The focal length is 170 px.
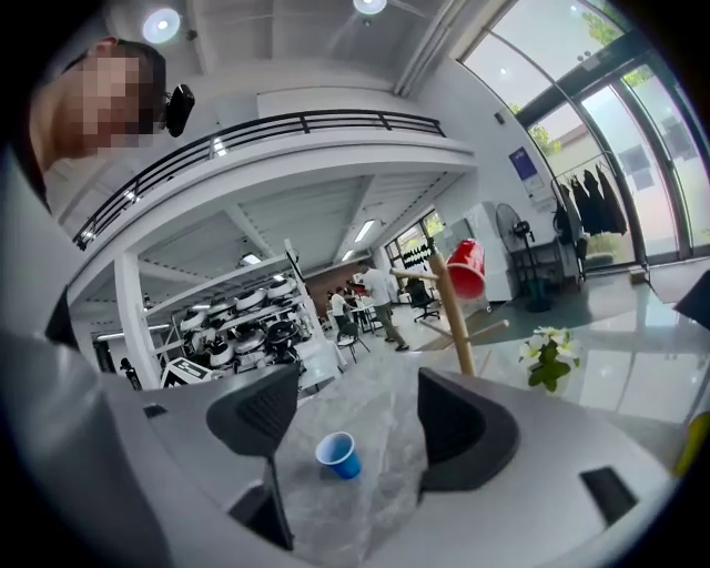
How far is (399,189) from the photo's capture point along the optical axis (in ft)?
9.986

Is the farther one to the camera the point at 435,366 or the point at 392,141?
the point at 392,141

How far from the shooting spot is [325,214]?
3076 mm

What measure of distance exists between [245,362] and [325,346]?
2.432 feet

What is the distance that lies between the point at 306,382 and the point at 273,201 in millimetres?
2355

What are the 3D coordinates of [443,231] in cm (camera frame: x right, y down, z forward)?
(171.5, -111.1, 309.4)

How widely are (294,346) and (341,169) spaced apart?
190.7cm

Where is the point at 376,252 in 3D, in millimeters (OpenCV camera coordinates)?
(548, -1026, 5021)

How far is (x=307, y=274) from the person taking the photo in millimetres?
5038

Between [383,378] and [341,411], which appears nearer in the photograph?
[341,411]

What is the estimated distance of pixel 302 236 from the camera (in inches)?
144.32

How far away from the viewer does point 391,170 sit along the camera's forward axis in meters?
1.914

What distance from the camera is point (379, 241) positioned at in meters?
4.987

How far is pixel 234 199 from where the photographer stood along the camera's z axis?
1405mm

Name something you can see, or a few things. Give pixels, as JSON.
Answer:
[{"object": "blue cup", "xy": [335, 456]}]

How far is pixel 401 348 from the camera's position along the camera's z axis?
9.394ft

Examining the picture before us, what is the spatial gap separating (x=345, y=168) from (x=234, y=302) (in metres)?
1.892
